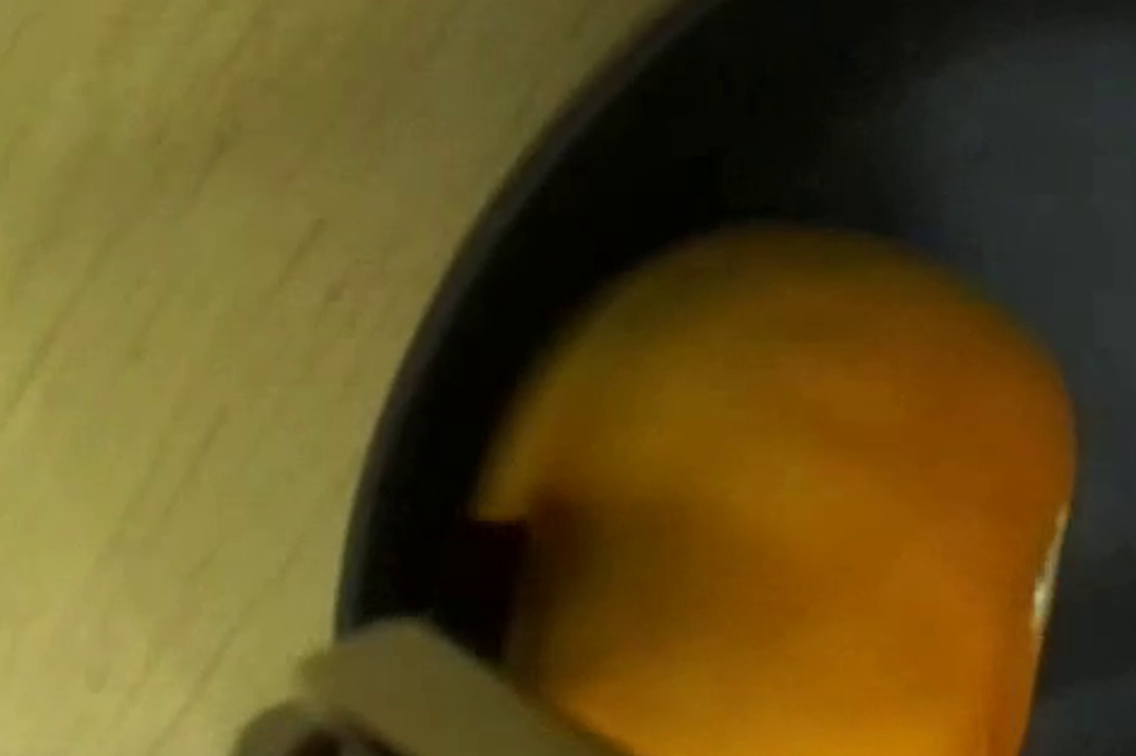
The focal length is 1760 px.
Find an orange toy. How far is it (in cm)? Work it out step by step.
Position in the image: (781, 464)
Opposite edges: (546, 361), (1034, 672)
Size in the image = sqrt((1034 - 546)**2 + (672 - 361)**2) = 579 px
True size ~ 5.4 cm
Distance from the camera = focal length * true size / size in the image = 1760 * 5.4 / 579 = 16.4 cm
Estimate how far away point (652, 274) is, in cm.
17.0
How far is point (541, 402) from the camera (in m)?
0.17
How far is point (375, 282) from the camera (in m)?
0.21
